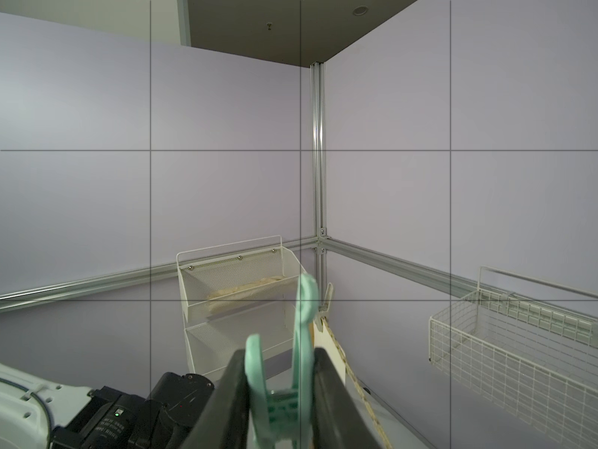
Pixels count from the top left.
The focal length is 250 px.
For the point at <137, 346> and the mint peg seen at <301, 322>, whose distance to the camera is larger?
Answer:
point at <137, 346>
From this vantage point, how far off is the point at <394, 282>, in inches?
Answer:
27.0
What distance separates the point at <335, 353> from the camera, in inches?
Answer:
10.6
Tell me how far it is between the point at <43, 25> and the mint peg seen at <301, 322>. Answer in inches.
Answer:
29.5
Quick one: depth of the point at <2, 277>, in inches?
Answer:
18.6
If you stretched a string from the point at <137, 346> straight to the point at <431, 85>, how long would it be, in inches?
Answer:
35.4
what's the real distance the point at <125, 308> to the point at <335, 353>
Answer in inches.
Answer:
22.9
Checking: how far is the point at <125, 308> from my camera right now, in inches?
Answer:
23.6
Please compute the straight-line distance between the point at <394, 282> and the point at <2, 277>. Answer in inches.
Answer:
35.0
